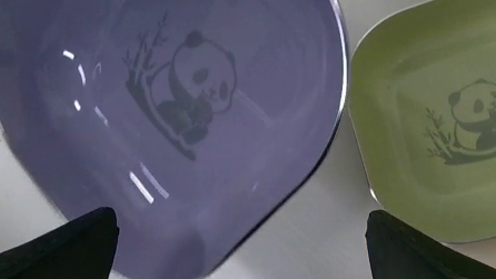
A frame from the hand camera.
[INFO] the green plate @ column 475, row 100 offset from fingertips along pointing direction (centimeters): 13
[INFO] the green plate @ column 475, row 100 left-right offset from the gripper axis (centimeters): right by 14
